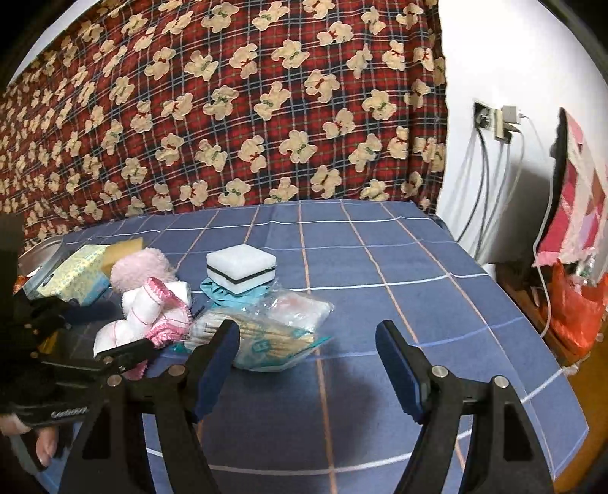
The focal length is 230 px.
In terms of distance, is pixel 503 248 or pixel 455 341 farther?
pixel 503 248

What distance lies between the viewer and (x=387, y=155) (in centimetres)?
45.9

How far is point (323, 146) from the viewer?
1.451ft

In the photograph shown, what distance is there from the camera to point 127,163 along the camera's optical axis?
38.8cm

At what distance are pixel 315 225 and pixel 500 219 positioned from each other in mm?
601

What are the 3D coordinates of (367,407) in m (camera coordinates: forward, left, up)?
(0.140, -0.043, -0.105)

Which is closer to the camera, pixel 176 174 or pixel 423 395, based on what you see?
pixel 423 395

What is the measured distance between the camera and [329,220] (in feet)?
1.364

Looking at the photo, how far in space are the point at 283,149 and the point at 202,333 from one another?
40.3 cm

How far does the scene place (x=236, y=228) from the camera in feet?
1.302

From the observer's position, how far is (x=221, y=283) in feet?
0.739

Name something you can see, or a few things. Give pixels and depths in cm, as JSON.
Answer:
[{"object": "teal cloth", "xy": [217, 293], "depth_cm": 23.6}]

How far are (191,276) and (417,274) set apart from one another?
0.289 meters

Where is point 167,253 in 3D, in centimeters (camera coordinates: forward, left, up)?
(32.6, 22.3, 1.3)

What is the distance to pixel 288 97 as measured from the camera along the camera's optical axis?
0.382 m

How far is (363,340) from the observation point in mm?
195

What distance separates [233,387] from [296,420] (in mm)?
55

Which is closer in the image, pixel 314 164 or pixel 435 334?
pixel 435 334
